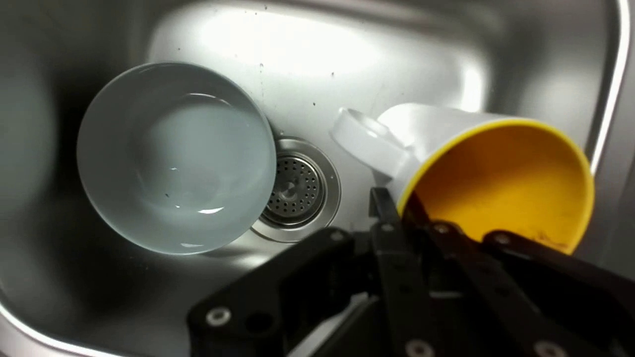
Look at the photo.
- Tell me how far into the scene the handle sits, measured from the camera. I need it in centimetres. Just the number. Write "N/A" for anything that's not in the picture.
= 17
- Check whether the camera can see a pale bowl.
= yes
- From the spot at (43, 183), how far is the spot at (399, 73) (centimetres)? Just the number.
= 35
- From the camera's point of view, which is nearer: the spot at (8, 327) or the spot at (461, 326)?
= spot at (461, 326)
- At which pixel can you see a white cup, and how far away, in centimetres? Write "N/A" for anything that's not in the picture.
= (471, 158), 20 cm
